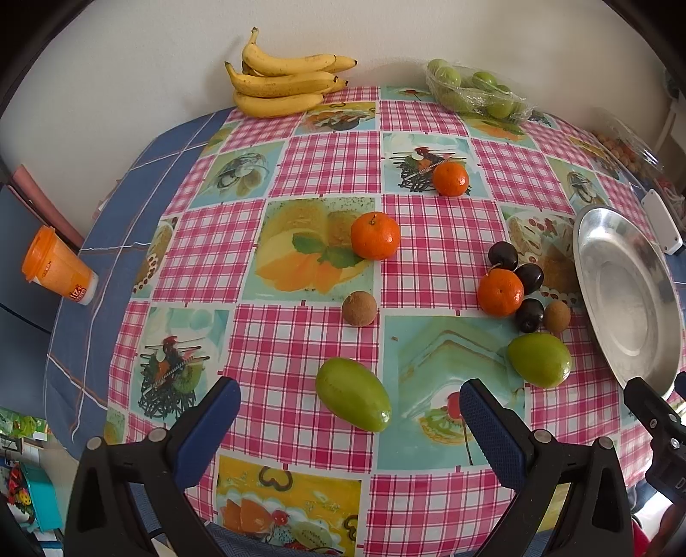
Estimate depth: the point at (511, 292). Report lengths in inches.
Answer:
6.4 inches
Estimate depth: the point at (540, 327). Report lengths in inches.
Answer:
6.9 inches
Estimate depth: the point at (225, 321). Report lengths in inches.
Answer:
8.3 inches
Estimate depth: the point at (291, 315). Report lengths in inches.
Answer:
8.1 inches
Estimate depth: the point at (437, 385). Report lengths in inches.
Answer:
6.8 inches
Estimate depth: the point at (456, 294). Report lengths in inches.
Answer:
7.8 inches
